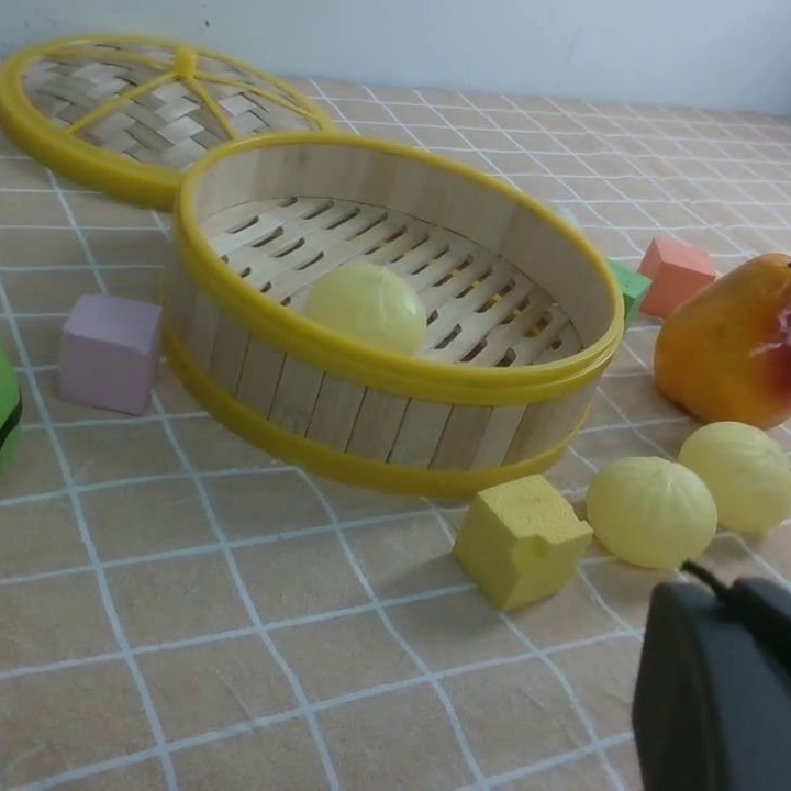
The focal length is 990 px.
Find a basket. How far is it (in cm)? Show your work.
Position in the image: (456, 419)
Opposite edges: (179, 246), (593, 390)
Span in the image = √((593 − 179)² + (390 − 246)²) = 438 px
True span ≈ 19.2 cm
Distance from the camera = focal length × true span ÷ span in the image = 990 × 19.2 ÷ 438 = 43.4 cm
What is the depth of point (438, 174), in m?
0.560
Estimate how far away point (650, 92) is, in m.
0.979
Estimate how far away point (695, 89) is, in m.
1.002
